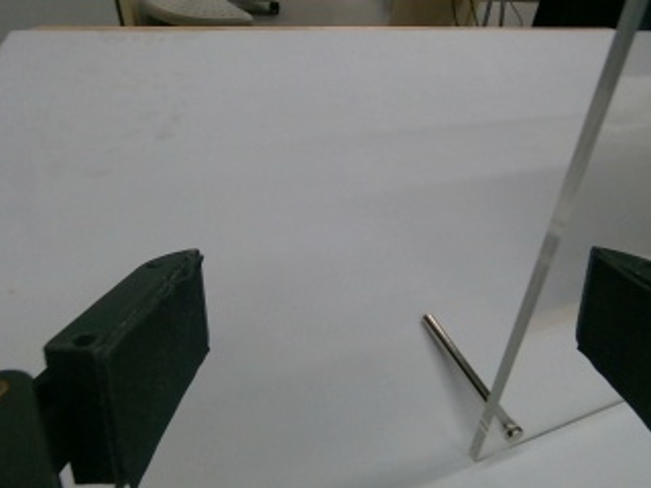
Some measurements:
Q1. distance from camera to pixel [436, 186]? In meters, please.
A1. approx. 0.303 m

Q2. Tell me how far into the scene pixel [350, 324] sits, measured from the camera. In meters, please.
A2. approx. 0.219 m

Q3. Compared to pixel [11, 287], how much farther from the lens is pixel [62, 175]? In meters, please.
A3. approx. 0.058 m

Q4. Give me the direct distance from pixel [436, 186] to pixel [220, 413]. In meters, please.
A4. approx. 0.202 m

